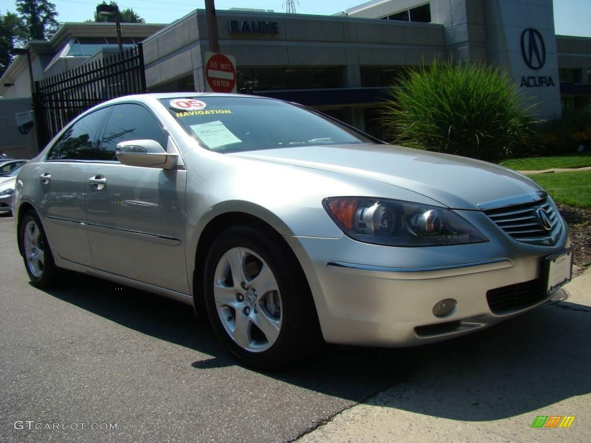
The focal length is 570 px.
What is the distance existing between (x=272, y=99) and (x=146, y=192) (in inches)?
59.2

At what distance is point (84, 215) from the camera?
421cm

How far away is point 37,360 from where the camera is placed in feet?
11.4

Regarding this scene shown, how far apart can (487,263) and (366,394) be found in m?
0.86

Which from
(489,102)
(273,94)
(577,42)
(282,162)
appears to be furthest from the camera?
(577,42)

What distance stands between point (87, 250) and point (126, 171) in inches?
31.7

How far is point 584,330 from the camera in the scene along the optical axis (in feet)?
11.4

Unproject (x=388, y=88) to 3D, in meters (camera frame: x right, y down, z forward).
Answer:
(1.94, -2.77, 11.93)

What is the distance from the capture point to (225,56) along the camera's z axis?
868 cm

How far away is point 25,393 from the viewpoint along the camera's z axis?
300 cm

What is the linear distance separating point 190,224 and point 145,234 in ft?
1.56

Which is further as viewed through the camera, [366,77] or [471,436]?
[366,77]

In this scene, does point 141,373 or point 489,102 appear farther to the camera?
point 489,102

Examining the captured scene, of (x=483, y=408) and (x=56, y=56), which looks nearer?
(x=483, y=408)

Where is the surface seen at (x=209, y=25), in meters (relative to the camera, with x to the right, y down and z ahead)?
(-1.42, -3.23, 9.44)

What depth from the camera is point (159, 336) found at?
12.4 feet

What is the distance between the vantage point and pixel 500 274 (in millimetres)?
2668

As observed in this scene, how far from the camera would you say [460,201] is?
9.05 ft

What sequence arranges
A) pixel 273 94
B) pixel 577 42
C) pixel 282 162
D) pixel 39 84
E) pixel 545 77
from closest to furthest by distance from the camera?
pixel 282 162 → pixel 39 84 → pixel 273 94 → pixel 545 77 → pixel 577 42

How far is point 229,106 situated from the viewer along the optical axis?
13.4 feet

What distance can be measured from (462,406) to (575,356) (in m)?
0.91

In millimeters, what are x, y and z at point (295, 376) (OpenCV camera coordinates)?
(-2, 812, 2998)

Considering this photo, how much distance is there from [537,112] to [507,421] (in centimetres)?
734
